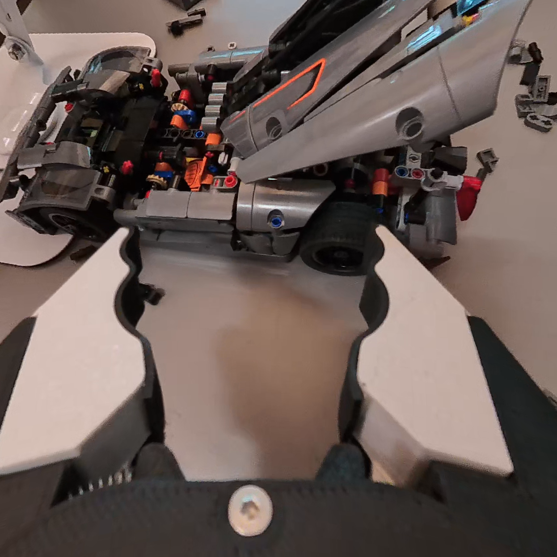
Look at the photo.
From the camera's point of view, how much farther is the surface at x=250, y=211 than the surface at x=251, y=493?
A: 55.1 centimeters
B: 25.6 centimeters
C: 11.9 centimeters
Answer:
C
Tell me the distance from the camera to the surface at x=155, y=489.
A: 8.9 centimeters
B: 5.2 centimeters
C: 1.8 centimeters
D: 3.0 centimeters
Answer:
B
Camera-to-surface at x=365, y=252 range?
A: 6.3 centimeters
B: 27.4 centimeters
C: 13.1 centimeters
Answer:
C
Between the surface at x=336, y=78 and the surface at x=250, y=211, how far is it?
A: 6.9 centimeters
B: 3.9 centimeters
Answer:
A
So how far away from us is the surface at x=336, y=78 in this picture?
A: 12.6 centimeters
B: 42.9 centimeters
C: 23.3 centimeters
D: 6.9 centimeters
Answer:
A
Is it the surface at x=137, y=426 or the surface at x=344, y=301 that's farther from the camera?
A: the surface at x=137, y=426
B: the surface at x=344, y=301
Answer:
B
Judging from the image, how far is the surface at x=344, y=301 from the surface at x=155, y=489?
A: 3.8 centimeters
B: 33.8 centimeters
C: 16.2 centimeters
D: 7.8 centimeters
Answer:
C
